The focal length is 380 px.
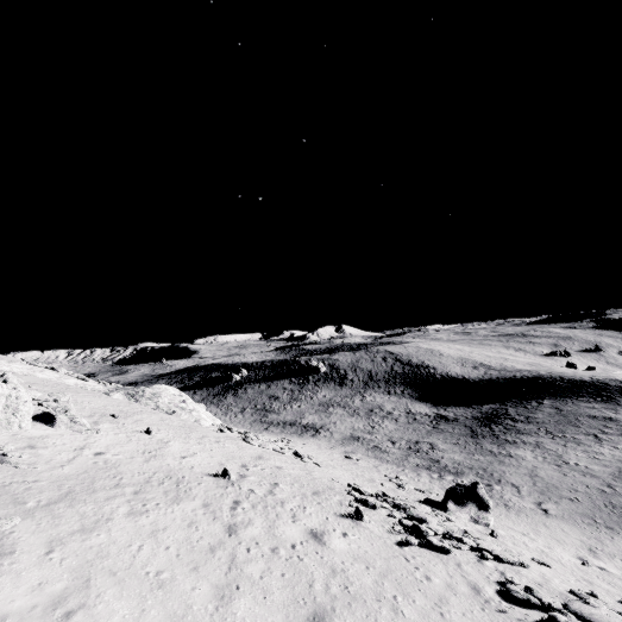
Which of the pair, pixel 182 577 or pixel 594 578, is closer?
pixel 182 577

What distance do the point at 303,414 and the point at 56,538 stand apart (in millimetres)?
66753

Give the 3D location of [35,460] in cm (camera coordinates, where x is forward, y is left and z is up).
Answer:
(1676, 1134, -616)

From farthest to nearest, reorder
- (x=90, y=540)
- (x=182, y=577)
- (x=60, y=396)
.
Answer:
(x=60, y=396), (x=90, y=540), (x=182, y=577)

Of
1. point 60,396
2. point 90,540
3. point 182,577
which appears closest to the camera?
point 182,577

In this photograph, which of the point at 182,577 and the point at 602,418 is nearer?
the point at 182,577

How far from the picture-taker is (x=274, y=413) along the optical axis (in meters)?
79.4

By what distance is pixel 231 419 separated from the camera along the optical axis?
254ft

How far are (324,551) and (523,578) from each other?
7.91 meters

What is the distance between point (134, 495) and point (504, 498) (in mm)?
27712

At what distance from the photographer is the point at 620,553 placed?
2183 cm

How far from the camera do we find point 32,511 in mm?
12894

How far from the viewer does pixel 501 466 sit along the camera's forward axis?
125 ft

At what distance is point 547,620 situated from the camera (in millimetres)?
11923

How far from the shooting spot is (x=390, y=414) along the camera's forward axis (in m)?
72.4

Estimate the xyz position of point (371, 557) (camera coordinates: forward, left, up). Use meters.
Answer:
(14.10, -2.24, -8.81)

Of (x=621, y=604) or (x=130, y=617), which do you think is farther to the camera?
(x=621, y=604)

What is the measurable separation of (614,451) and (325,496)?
38.1 meters

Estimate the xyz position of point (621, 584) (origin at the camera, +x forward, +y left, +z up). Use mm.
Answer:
(17905, -14632, -12820)

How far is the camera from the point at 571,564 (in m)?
19.4

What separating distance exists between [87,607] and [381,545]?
400 inches

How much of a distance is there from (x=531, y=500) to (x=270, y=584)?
27.0m

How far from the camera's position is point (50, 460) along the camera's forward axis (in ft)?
56.4
